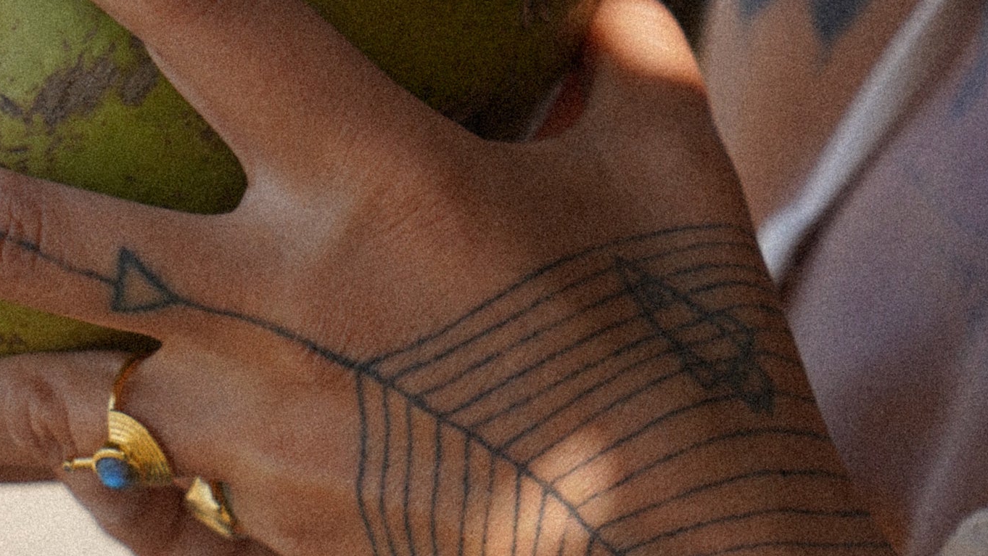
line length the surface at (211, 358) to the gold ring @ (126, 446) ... 2 centimeters
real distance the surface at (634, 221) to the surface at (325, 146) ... 5 centimeters
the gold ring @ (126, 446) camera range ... 37 centimeters
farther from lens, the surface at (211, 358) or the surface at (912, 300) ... the surface at (912, 300)
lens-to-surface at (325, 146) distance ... 35 centimeters
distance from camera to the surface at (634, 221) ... 37 centimeters
